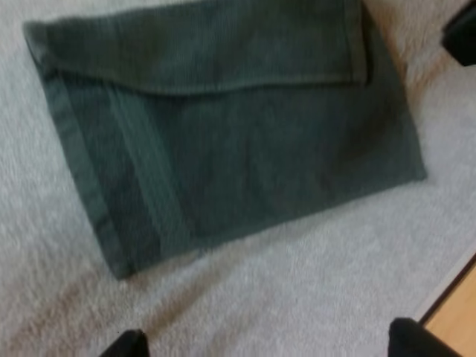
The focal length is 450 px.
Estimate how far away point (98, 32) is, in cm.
35.9
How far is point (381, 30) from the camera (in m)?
0.397
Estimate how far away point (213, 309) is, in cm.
34.2
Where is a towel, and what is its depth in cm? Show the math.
Position in the image: (223, 134)
Opposite edges: (64, 154), (385, 47)
Size in the image = sqrt((385 - 64)^2 + (154 - 47)^2) = 338 px
Real size: about 27.8 cm
Depth = focal length * real size / size in the image = 450 * 27.8 / 338 = 37.0 cm
